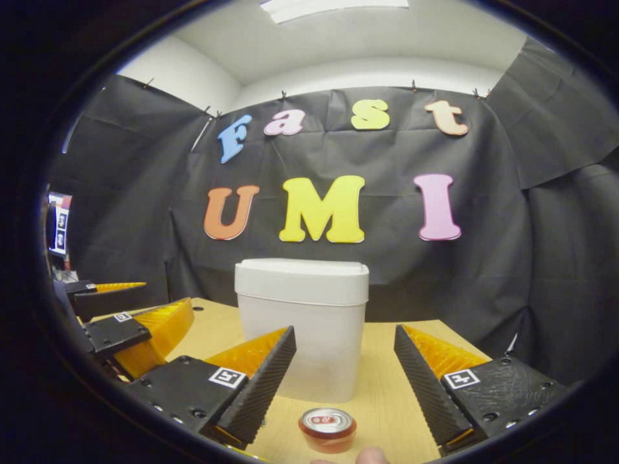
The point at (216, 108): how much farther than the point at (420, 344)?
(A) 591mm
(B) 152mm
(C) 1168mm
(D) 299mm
C
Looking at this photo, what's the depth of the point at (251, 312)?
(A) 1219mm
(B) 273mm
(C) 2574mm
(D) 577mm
B
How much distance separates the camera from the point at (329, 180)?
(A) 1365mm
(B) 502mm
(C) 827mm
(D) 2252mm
C
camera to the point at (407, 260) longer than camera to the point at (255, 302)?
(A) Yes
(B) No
A
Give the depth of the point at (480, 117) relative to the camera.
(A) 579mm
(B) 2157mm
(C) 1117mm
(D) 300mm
A
